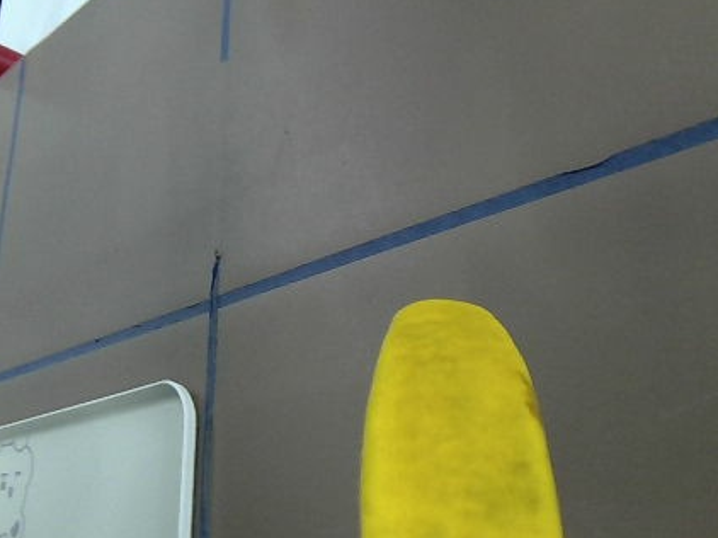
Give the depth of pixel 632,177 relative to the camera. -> ~37.1 cm
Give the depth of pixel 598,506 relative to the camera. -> ~34.3 cm
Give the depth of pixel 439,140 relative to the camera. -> ~46.3 cm
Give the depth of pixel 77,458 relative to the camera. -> ~66.1 cm
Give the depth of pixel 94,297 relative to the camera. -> ~70.7 cm
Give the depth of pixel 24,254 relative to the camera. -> ~83.4 cm
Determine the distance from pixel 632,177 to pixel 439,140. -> ~12.8 cm
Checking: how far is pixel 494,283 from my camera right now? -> ~41.1 cm
